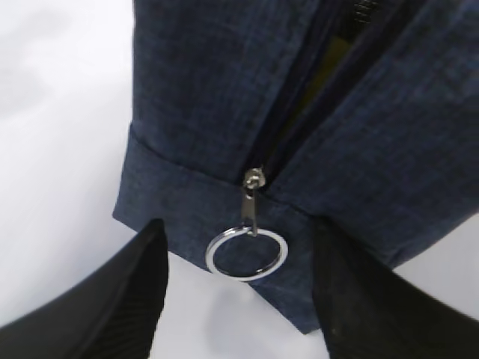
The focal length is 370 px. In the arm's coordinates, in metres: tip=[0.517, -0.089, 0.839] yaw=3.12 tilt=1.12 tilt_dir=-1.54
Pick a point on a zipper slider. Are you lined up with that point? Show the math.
Zipper slider: pixel (255, 179)
Where the gripper would land if lowered straight down: (253, 325)
Error right in the image ≈ 0.008 m
Error up in the image ≈ 0.014 m
Image right, in the arm's axes = (cos(yaw), sin(yaw)) = (cos(3.12), sin(3.12)) = (-1.000, 0.022)
Image up, in the arm's axes = (-sin(yaw), cos(yaw)) = (-0.022, -1.000)
Move = error right × image right + error up × image up = 0.008 × (-1.000, 0.022) + 0.014 × (-0.022, -1.000) = (-0.008, -0.014) m
Goal = tip + move = (0.517, -0.089) + (-0.008, -0.014) = (0.509, -0.103) m
Length of the move = √((-0.008)² + (-0.014)²) = 0.016 m
Lined up (within 0.02 m)? 0.016 < 0.02, so yes
